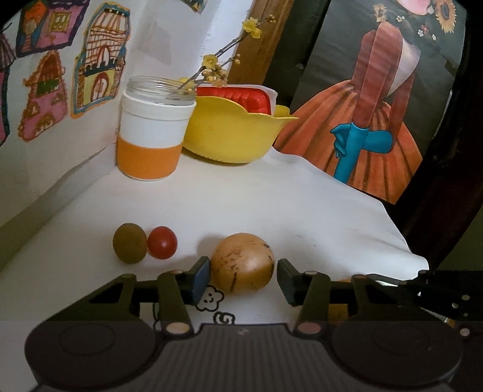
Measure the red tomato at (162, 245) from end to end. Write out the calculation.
Real size: about 2.5 cm
Endpoints: (158, 226), (166, 259)
Size in the image = sqrt((166 - 158)^2 + (259 - 226)^2) = 34 px
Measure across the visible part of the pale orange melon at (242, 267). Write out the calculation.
Real size: about 4.3 cm
Endpoints: (241, 232), (243, 293)
Size in the image = sqrt((243 - 241)^2 + (293 - 232)^2) = 61 px
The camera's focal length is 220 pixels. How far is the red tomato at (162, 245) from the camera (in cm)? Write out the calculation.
Depth = focal length * real size / size in the image = 220 * 2.5 / 34 = 16.2 cm
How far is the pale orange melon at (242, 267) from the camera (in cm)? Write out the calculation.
Depth = focal length * real size / size in the image = 220 * 4.3 / 61 = 15.5 cm
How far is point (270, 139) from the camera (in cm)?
32.3
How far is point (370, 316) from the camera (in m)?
0.058
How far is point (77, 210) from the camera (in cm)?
16.2
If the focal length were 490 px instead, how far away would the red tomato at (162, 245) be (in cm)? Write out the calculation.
Depth = focal length * real size / size in the image = 490 * 2.5 / 34 = 36.0 cm
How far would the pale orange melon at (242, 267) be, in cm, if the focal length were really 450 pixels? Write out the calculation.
Depth = focal length * real size / size in the image = 450 * 4.3 / 61 = 31.7 cm
